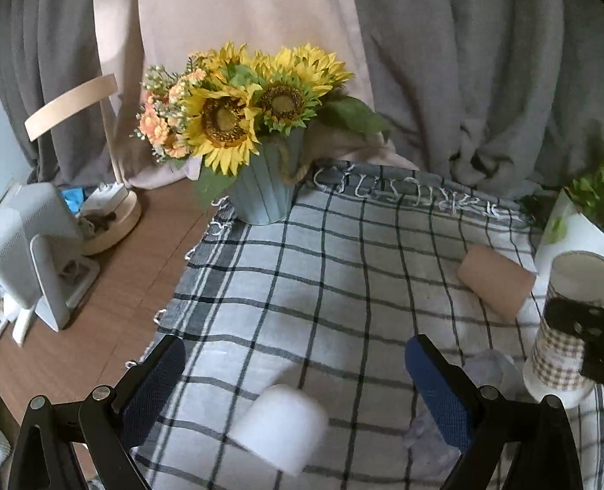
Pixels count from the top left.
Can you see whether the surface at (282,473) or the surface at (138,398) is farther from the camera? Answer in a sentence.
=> Between the surface at (138,398) and the surface at (282,473), the one that lies farther from the camera is the surface at (282,473).
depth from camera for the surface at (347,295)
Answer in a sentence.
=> In this image, the depth of the surface at (347,295) is roughly 0.324 meters.
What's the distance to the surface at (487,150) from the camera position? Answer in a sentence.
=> Relative to the camera, the surface at (487,150) sits at a depth of 0.372 meters.
